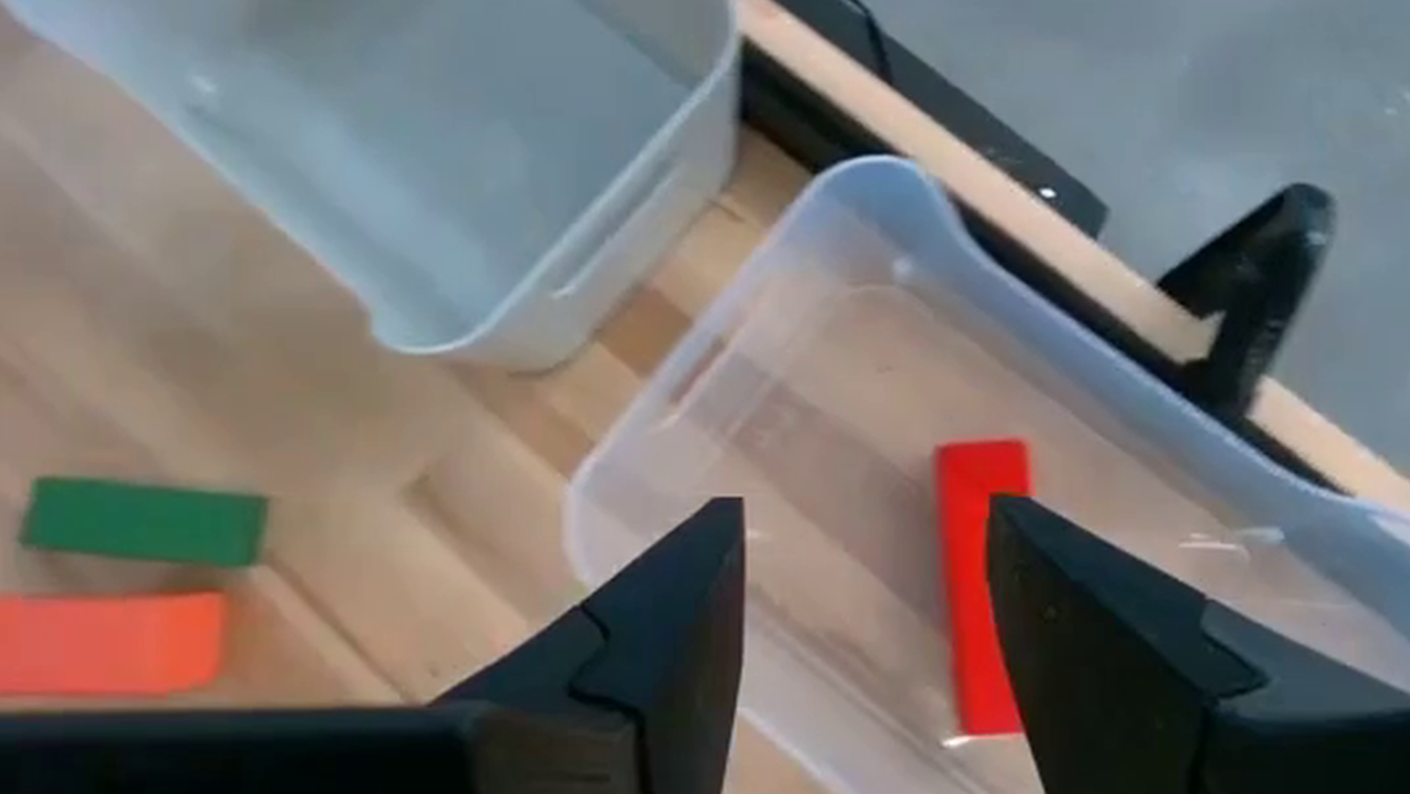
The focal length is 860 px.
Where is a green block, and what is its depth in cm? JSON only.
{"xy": [98, 516], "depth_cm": 28.7}
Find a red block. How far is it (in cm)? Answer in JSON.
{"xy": [985, 464], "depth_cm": 27.7}
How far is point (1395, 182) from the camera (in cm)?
117.4
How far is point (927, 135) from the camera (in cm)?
31.2
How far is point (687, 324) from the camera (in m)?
0.31
